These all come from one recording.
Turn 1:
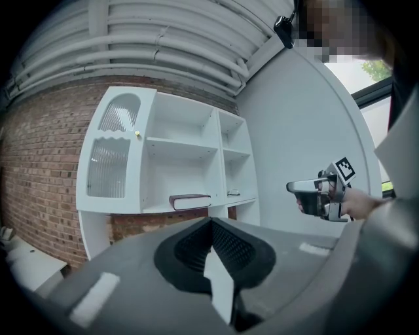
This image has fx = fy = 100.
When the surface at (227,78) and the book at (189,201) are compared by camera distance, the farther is the surface at (227,78).
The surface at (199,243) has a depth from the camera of 0.083 metres.
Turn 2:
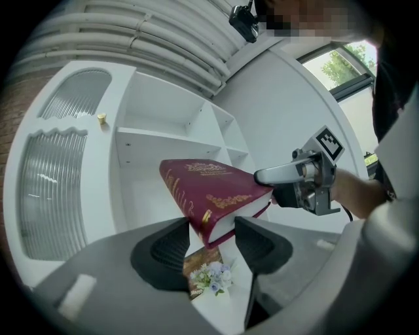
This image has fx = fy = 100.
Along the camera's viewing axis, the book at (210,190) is 0.117 metres out.
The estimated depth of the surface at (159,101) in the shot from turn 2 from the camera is 0.407 metres.
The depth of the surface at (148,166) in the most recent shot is 0.389 metres.
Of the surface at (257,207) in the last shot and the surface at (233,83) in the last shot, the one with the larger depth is the surface at (233,83) in the last shot.
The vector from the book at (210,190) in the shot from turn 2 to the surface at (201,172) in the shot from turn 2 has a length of 0.048 metres.
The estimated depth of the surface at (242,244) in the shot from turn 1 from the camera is 0.061 metres.
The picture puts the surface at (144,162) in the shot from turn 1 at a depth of 0.439 metres.
